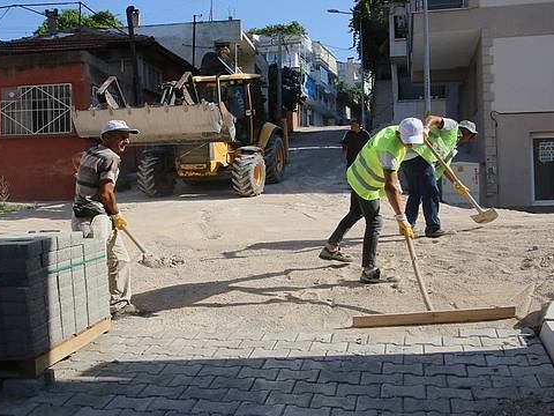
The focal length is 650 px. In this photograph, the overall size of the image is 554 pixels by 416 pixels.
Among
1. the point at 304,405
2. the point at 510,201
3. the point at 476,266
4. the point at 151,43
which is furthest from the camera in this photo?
the point at 151,43

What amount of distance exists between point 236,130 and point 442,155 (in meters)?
7.51

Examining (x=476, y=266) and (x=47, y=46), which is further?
(x=47, y=46)

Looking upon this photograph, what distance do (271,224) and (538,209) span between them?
7836 millimetres

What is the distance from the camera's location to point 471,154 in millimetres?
17675

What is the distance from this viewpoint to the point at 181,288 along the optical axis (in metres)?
6.64

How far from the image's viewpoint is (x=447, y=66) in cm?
2035

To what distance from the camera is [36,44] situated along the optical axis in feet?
65.5

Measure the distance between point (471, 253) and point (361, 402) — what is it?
3.91 metres

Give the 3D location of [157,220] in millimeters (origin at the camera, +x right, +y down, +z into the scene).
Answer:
(-2047, 208, 11095)

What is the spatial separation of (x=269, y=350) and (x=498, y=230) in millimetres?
4794

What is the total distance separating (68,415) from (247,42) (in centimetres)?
2760

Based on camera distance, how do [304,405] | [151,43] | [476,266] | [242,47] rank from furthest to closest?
[242,47]
[151,43]
[476,266]
[304,405]

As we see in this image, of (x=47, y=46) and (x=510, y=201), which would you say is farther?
(x=47, y=46)

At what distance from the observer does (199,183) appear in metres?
16.5

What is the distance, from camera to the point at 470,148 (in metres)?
18.2

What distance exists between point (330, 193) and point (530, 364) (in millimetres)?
10206

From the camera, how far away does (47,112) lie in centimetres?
1753

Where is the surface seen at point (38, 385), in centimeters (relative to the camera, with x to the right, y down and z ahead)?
(-148, 110, 400)

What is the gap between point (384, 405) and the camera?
12.1 feet

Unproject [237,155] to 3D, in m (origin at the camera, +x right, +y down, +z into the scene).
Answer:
(-0.88, -1.16, 14.38)

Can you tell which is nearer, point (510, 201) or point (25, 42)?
point (510, 201)

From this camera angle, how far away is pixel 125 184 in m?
17.0
